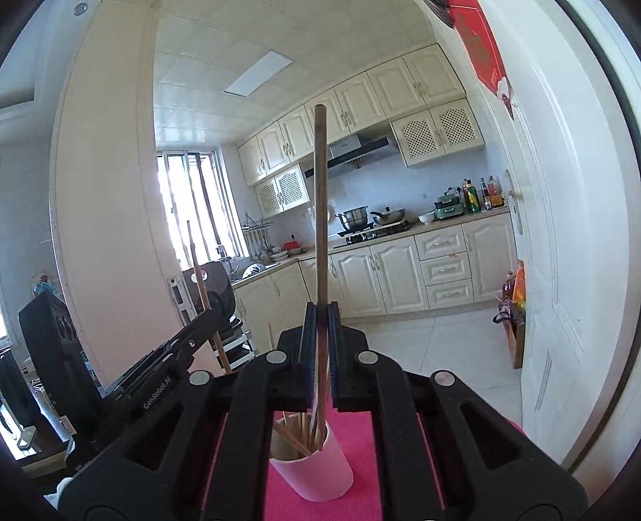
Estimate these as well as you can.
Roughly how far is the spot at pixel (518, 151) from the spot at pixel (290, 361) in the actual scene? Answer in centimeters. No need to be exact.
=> 78 centimeters.
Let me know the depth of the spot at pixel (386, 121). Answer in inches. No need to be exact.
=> 76 inches.
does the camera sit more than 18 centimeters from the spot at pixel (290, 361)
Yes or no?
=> No.
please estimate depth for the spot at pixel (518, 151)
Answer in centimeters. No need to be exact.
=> 50 centimeters.
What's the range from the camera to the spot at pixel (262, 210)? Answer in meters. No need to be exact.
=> 2.99 meters.
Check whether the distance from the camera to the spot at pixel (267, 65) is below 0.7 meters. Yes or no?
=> No.
